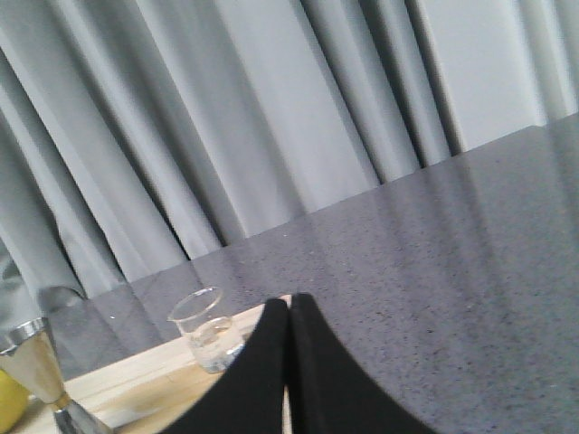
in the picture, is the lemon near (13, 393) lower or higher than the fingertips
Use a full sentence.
The lemon near (13, 393) is lower in the picture.
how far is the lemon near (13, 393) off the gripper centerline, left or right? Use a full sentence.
Lining my fingers up with the lemon near (13, 393) takes a sideways move of 27.0 cm to the left.
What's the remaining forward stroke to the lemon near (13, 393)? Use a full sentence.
The forward distance from the fingertips along the tool axis to the lemon near (13, 393) is 24.8 cm.
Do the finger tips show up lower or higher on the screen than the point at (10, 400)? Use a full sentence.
In the shot, the finger tips appear higher than the point at (10, 400).
